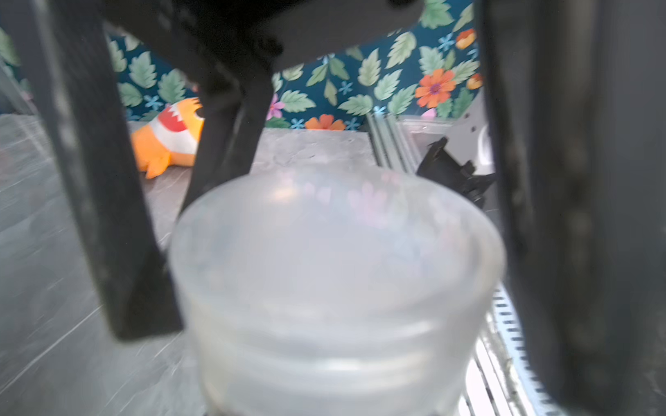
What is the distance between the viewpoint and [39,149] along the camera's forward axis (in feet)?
1.564

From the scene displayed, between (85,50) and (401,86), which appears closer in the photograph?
(85,50)

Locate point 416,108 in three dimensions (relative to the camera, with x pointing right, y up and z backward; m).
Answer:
(0.198, 0.222, -0.658)

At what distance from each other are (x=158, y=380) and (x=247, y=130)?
32.5 cm

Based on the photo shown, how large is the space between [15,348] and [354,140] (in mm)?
577

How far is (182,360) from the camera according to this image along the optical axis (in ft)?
1.004

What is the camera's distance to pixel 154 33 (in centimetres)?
6.5

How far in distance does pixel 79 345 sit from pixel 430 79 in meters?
0.716

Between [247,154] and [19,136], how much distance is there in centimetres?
68.2

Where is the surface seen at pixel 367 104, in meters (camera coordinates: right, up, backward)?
(0.078, 0.222, -0.632)

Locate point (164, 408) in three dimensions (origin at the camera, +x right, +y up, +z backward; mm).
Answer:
(-173, -194, -277)

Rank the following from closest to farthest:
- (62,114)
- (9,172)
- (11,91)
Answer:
(62,114) < (9,172) < (11,91)

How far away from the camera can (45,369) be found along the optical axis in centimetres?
28.3

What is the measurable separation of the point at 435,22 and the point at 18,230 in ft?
2.461

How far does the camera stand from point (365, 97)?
621mm

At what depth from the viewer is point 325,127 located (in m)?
0.659

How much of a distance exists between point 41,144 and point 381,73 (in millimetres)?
655

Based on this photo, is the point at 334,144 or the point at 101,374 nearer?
the point at 101,374

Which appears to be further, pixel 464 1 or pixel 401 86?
pixel 401 86

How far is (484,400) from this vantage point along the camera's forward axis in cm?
32.4

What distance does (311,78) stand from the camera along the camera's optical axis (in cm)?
57.3

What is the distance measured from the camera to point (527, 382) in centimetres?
34.4

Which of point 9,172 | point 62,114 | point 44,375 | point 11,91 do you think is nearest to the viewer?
point 62,114
